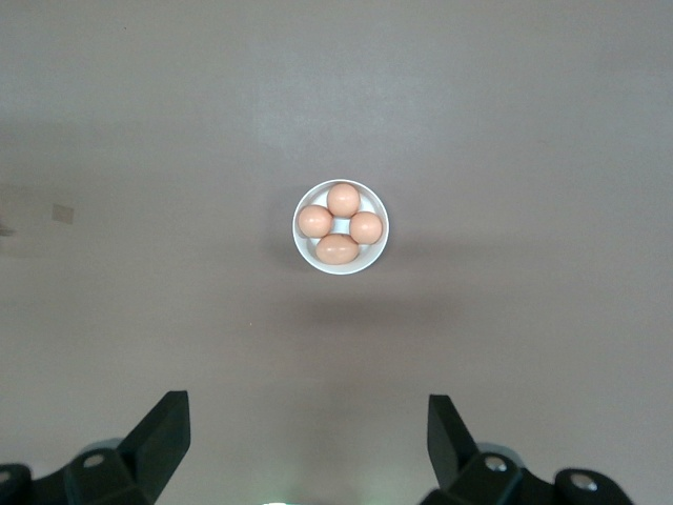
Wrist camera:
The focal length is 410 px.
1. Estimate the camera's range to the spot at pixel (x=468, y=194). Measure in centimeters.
53.7 cm.
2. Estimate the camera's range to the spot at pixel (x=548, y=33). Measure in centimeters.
49.2 cm.
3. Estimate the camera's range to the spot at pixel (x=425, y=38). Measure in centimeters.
49.9 cm.
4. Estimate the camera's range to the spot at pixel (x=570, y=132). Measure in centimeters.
51.5 cm.
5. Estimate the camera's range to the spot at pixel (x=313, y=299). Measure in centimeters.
57.6 cm.
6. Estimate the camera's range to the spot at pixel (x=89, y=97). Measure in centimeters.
53.1 cm.
